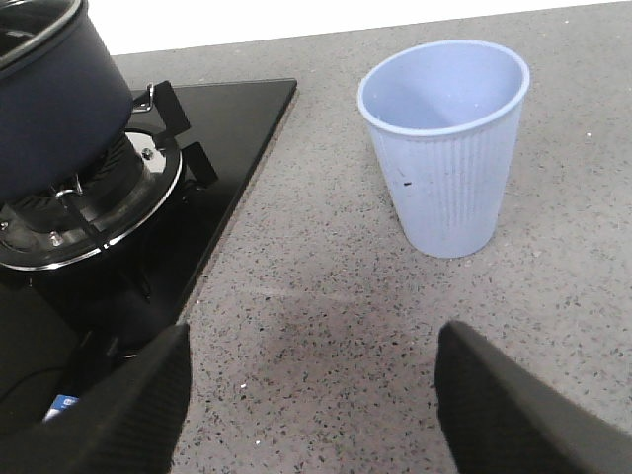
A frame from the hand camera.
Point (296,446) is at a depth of 9.7 inches.
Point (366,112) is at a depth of 9.6 inches.
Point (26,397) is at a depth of 11.8 inches.
